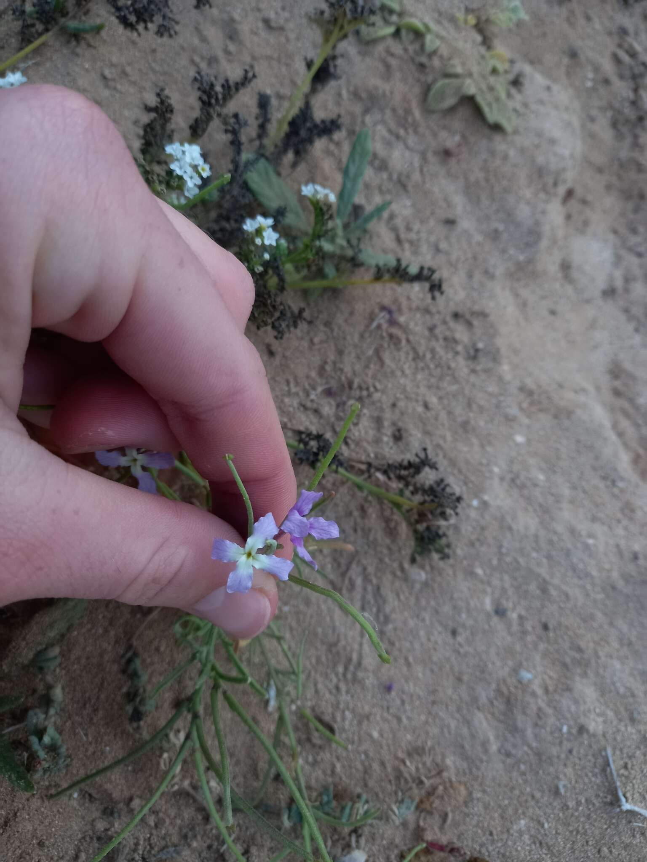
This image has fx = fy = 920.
Question: What is the distance between the camera and the purple flower near x=252, y=556?
Answer: The distance from the camera to the purple flower near x=252, y=556 is 18.8 centimeters.

Question: Find the true width of the purple flower near x=252, y=556.
Answer: A gripper closing on the purple flower near x=252, y=556 needs an opening of about 1.4 centimeters.

Question: What would a ruler say the narrow green leaf near x=354, y=172 is, lengthwise?
Answer: The maximum extent of the narrow green leaf near x=354, y=172 is roughly 3.0 centimeters.

Question: Hey, how wide's the green flower stem near x=127, y=756?
Answer: Measured across, the green flower stem near x=127, y=756 comes to 0.2 centimeters.

Question: Could you check which is nearer to the camera, the narrow green leaf near x=354, y=172 or the green flower stem near x=127, y=756?
Answer: Looking at the narrow green leaf near x=354, y=172 and the green flower stem near x=127, y=756, what sits nearer the lens is the green flower stem.

Question: need width of the narrow green leaf near x=354, y=172
Answer: A grasp on the narrow green leaf near x=354, y=172 requires a jaw opening of about 0.7 centimeters.

